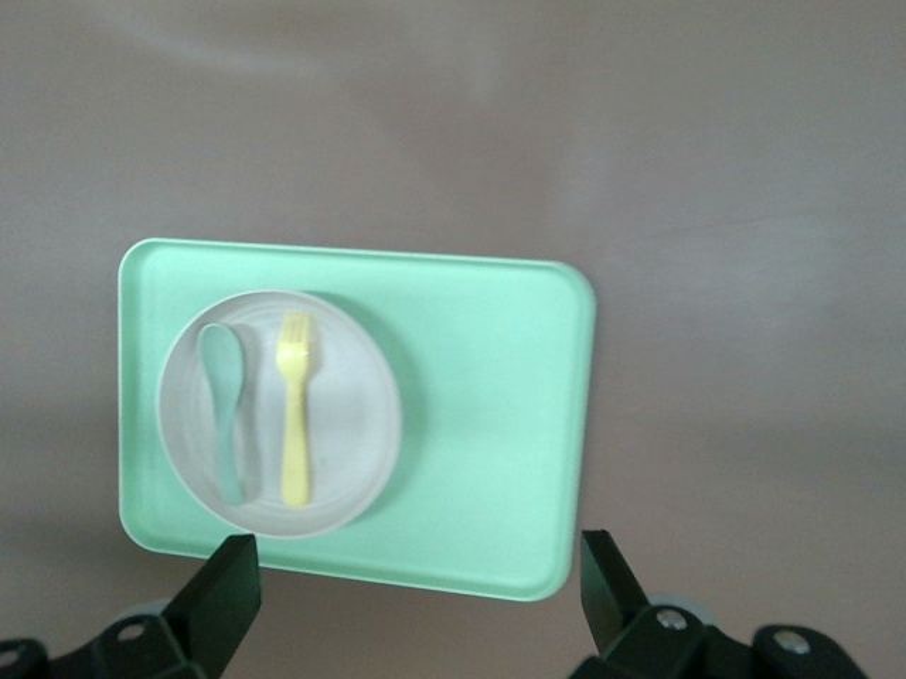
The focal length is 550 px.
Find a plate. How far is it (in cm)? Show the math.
Location: (350, 392)
Opposite edges: (279, 290), (279, 536)
Span in the image = 536 - 290 = 246 px
Actual span ≈ 20.2 cm
Depth = focal length · actual span / span in the image = 550 · 20.2 / 246 = 45.2 cm
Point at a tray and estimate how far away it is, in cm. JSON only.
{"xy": [483, 338], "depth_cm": 42.0}
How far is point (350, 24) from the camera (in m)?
0.409
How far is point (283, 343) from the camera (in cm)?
43.3
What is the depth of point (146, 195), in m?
0.443
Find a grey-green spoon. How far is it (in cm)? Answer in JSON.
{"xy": [218, 345], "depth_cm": 44.2}
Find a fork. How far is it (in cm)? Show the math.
Location: (293, 328)
Opposite edges: (293, 311), (293, 505)
Span in the image = 505 - 311 = 194 px
Actual span ≈ 15.9 cm
Depth = focal length · actual span / span in the image = 550 · 15.9 / 194 = 45.1 cm
